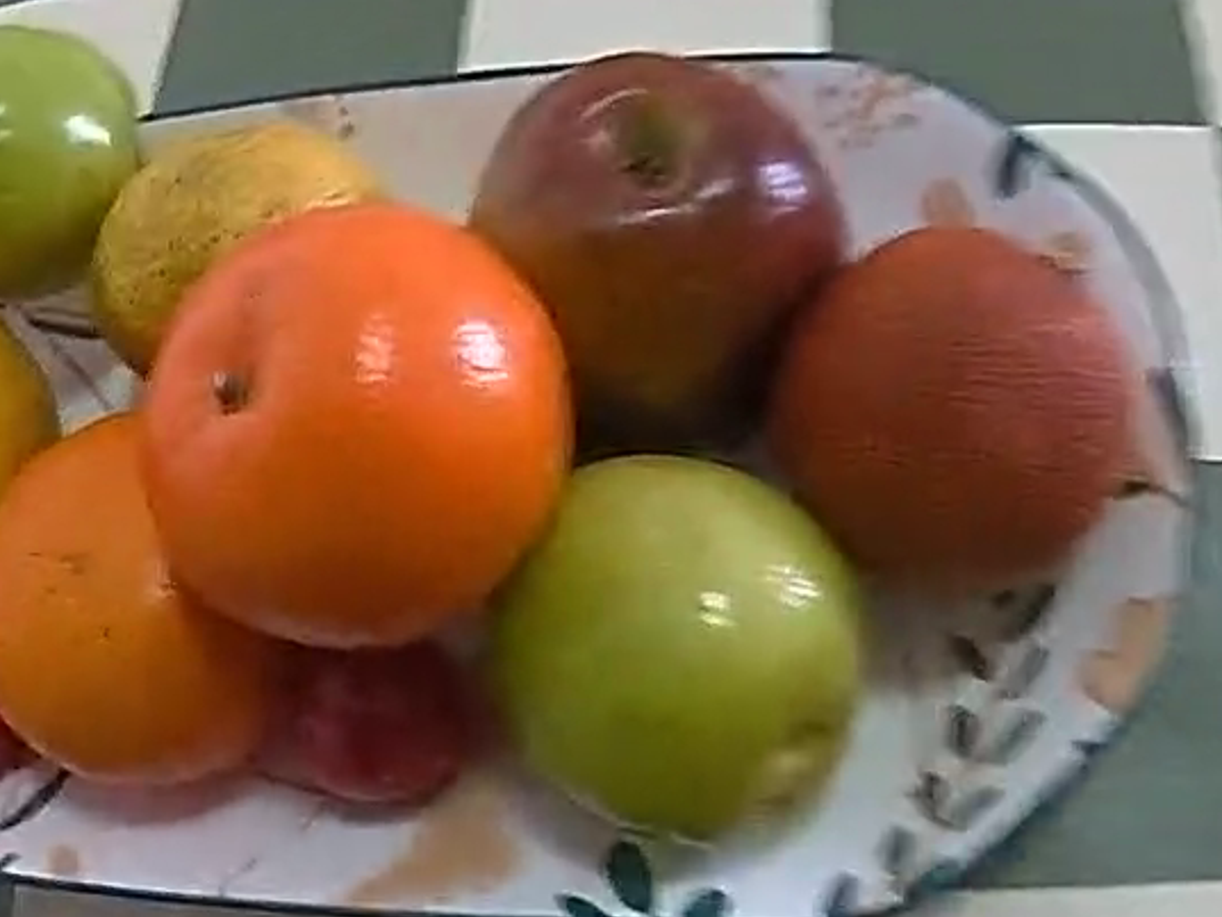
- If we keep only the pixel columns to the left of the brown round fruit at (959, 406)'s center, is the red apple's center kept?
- Yes.
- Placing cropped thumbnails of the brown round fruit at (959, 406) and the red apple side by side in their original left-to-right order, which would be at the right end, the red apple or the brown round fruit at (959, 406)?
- The brown round fruit.
